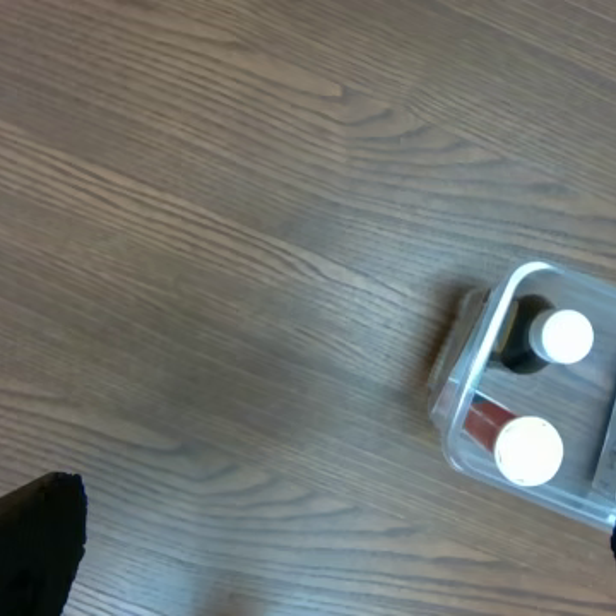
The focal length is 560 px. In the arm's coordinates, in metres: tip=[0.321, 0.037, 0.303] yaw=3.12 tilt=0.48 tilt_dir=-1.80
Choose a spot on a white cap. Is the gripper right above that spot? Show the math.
White cap: pixel (529, 442)
Going straight down, the gripper lands at: (299, 361)
Gap right in the picture ≈ 0.111 m
Gap up in the picture ≈ -0.029 m
Picture right, in the arm's axes = (cos(yaw), sin(yaw)) = (cos(3.12), sin(3.12)) = (-1.000, 0.022)
Picture up, in the arm's axes = (-sin(yaw), cos(yaw)) = (-0.022, -1.000)
Move = gap right × picture right + gap up × picture up = 0.111 × (-1.000, 0.022) + (-0.029) × (-0.022, -1.000) = (-0.110, 0.031) m
Target = tip + move = (0.321, 0.037) + (-0.110, 0.031) = (0.211, 0.068) m
Distance to move = √((-0.110)² + 0.031²) = 0.114 m
Lined up (within 0.02 m)? 0.114 ≥ 0.02, so no
